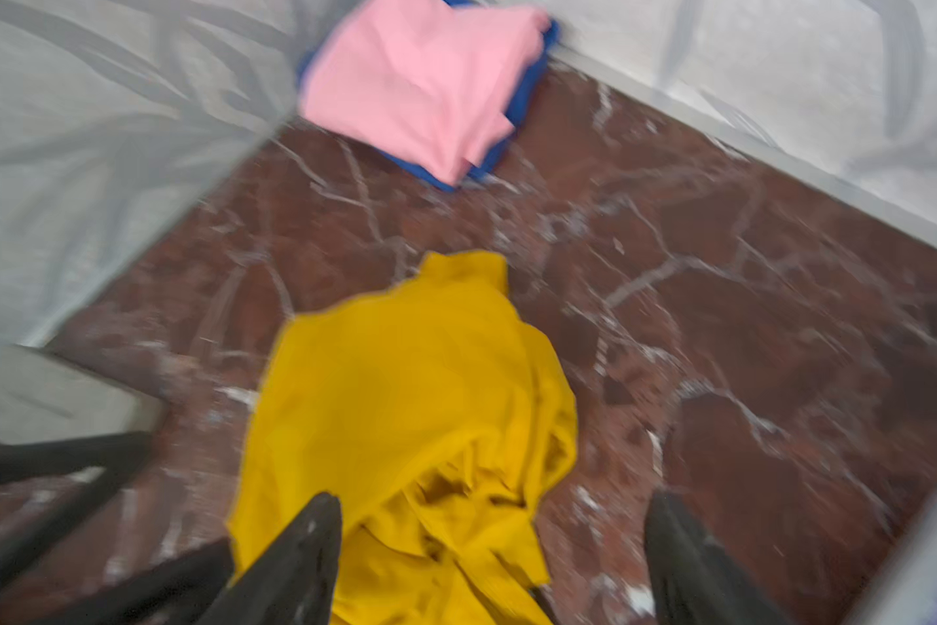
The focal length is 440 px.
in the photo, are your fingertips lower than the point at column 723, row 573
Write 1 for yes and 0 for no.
0
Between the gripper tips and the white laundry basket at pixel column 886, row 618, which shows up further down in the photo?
the white laundry basket at pixel column 886, row 618
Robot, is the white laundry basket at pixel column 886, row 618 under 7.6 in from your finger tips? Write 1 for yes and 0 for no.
0
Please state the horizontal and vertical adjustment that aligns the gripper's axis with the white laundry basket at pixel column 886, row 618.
right by 8.0 in, then down by 6.4 in
